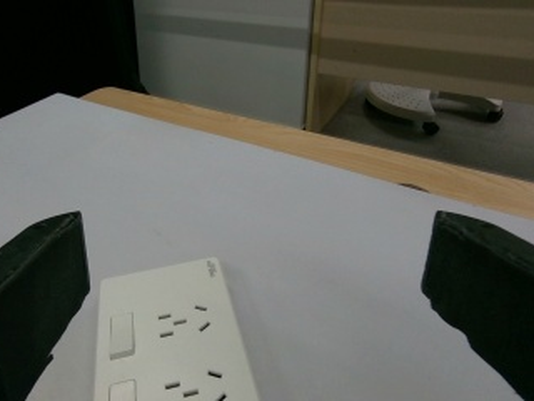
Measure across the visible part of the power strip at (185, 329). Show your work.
Actual size ≈ 8.5 cm
Edges: (99, 329), (237, 329)
Size in the image = 237 − 99 = 138 px
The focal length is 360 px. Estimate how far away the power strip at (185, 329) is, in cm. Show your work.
Depth = focal length × actual size / size in the image = 360 × 8.5 / 138 = 22.2 cm
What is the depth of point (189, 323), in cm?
22.0
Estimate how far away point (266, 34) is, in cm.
136.5
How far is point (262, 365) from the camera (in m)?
0.222
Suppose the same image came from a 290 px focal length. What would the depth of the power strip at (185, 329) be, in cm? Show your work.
Depth = focal length × actual size / size in the image = 290 × 8.5 / 138 = 17.9 cm
